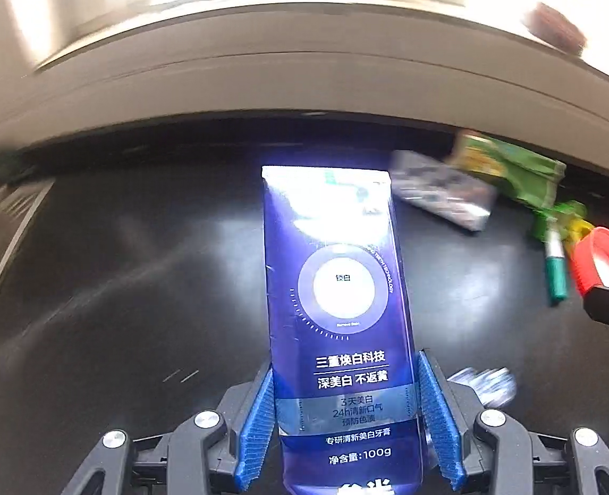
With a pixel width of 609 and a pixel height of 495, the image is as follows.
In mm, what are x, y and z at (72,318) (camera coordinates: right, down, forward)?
(-244, 65, 270)

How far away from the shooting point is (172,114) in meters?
0.389

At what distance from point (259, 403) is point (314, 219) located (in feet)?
0.234

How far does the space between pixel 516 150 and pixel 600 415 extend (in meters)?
0.290

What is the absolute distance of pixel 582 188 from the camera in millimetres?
327

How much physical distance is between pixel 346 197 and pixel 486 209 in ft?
0.771

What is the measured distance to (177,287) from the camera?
28.7 cm

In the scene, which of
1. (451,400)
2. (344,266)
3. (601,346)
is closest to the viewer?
(451,400)

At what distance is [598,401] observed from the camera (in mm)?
181

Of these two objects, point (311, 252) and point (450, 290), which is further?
point (450, 290)

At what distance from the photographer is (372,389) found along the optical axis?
0.365 feet

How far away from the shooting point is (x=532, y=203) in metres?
0.296

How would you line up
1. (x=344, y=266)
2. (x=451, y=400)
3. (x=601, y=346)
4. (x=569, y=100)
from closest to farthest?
(x=451, y=400)
(x=344, y=266)
(x=601, y=346)
(x=569, y=100)

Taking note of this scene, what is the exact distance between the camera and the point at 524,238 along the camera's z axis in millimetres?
290

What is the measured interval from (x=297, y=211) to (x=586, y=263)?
0.585ft

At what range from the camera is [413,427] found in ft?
0.352

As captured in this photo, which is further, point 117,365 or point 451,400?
point 117,365

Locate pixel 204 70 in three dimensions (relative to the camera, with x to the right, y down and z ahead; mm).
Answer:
(-124, -213, 340)

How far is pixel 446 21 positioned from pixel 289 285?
314 mm

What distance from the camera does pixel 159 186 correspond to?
1.212 ft

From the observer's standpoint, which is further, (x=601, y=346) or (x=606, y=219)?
(x=606, y=219)

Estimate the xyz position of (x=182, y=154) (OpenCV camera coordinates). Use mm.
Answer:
(-163, -124, 402)

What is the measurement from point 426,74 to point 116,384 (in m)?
0.427
